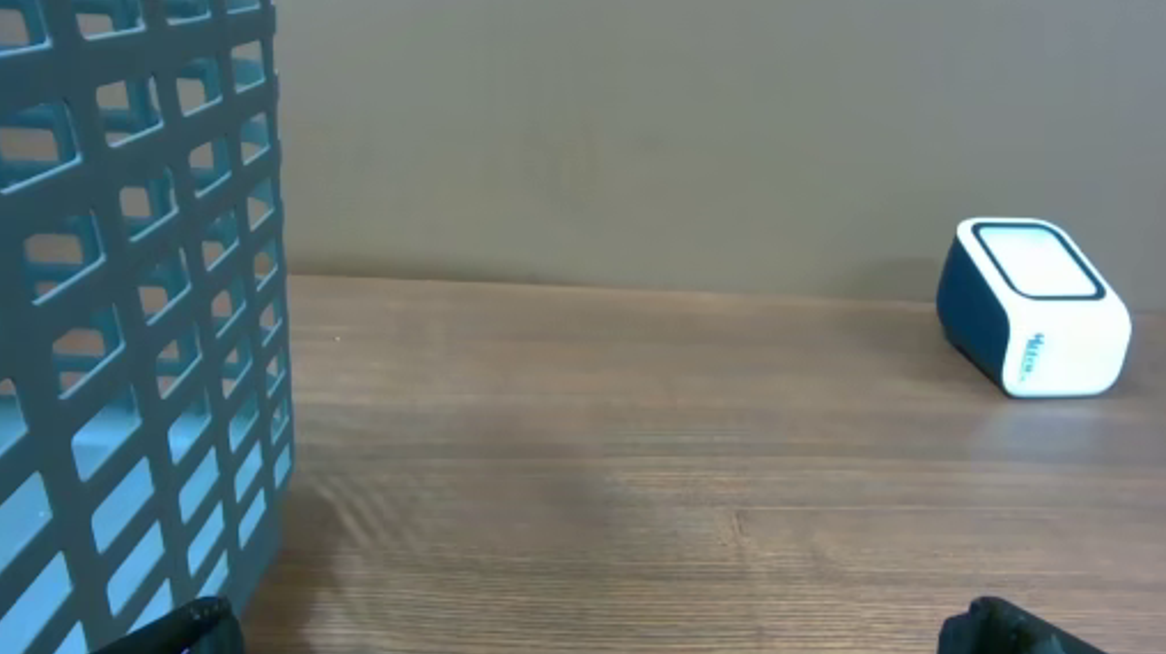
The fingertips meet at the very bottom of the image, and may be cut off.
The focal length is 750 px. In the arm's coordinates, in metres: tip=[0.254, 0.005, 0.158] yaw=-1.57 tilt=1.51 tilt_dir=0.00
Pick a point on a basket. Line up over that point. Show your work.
Basket: at (81, 393)
Where the gripper would land: below the image
Error right in the image ≈ -0.116 m
Error up in the image ≈ 0.075 m
Image right, in the arm's axes = (cos(yaw), sin(yaw)) = (cos(-1.57), sin(-1.57)) = (0.001, -1.000)
Image up, in the arm's axes = (-sin(yaw), cos(yaw)) = (1.000, 0.001)
Move = error right × image right + error up × image up = -0.116 × (0.001, -1.000) + 0.075 × (1.000, 0.001) = (0.075, 0.116) m
Target = tip + move = (0.254, 0.005) + (0.075, 0.116) = (0.329, 0.121) m
Length of the move = √(0.075² + 0.116²) = 0.138 m
Lined up before the move (within 0.02 m)? 0.138 ≥ 0.02, so no
